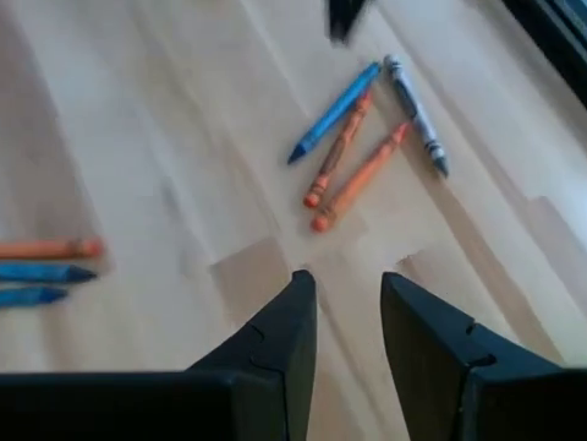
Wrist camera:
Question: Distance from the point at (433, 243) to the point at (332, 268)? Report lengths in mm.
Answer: Approximately 62 mm.

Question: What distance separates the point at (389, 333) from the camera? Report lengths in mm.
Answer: 95 mm from the camera.

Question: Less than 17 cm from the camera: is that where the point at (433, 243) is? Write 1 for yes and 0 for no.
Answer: 0

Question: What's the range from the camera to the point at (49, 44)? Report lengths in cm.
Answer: The depth is 26 cm.

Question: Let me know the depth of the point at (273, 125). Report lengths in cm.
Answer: It's about 25 cm away.

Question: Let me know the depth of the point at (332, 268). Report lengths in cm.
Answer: Depth: 22 cm.

